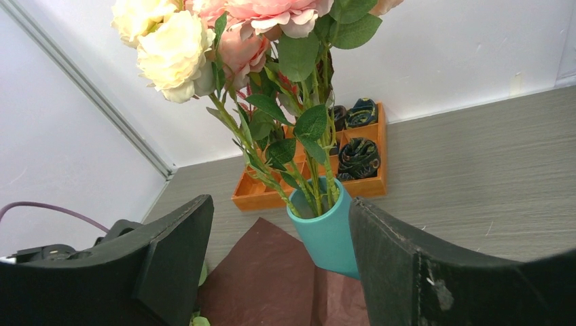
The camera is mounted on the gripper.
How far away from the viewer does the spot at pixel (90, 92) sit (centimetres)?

87.2 cm

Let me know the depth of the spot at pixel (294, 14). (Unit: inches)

7.6 in

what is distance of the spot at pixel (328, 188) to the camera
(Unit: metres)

0.330 m

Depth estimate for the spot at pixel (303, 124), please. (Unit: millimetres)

261 mm

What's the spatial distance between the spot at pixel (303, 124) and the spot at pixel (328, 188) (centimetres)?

9.9 cm

